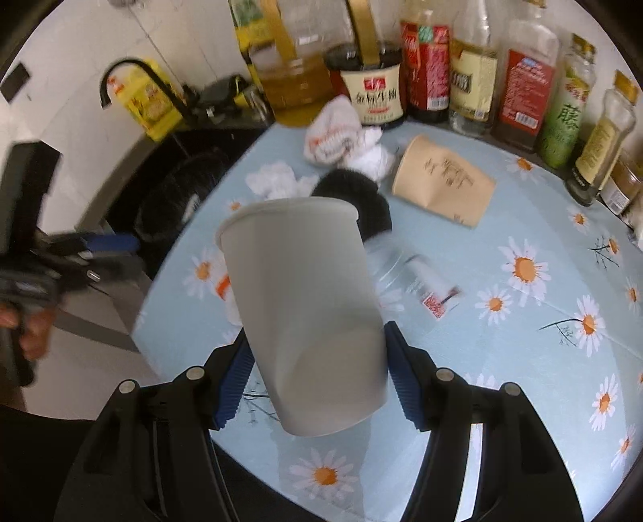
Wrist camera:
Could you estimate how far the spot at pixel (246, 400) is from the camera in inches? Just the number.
7.6
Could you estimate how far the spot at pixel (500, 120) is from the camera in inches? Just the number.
8.2
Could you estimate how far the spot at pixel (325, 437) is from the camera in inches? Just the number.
6.5
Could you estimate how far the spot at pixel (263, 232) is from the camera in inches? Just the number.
3.4
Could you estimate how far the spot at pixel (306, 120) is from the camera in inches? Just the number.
12.6
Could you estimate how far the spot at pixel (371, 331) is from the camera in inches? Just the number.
3.8
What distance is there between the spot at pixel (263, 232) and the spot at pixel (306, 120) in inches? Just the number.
12.3
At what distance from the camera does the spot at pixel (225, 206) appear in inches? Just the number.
11.8
